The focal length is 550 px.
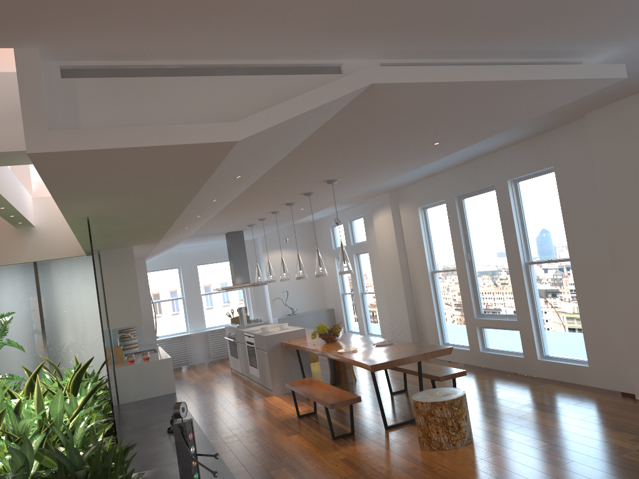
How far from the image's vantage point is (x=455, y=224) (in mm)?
7630

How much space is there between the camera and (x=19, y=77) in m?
2.26

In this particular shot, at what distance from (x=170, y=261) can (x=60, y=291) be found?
15.9 feet

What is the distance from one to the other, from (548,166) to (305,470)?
3.96m

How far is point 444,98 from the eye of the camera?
3.31 metres

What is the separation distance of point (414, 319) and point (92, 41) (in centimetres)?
739

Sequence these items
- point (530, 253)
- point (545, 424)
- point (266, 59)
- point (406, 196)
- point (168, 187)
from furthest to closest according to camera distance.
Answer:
point (406, 196) → point (530, 253) → point (545, 424) → point (168, 187) → point (266, 59)

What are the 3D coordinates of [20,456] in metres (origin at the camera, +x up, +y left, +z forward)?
(-1.27, 1.75, 3.24)

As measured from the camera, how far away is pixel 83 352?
723 centimetres

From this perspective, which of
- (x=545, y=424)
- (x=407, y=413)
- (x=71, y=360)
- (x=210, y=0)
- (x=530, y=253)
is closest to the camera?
(x=210, y=0)

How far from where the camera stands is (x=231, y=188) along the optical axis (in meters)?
4.68

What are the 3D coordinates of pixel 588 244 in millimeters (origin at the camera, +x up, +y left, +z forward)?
(-53, -2704, 5569)

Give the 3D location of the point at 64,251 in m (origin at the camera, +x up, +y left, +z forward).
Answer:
(-0.15, 3.32, 7.20)

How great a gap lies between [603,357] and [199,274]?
8779 millimetres

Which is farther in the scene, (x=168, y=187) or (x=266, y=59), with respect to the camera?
(x=168, y=187)

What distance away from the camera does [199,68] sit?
270 centimetres

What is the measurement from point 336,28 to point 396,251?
6673 mm

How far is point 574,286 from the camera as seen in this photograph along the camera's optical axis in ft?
19.4

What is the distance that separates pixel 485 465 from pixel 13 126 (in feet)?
12.9

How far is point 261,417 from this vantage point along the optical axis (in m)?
6.54

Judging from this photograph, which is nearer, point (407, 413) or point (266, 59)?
point (266, 59)

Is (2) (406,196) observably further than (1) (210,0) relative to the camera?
Yes

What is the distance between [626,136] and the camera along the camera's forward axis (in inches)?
192
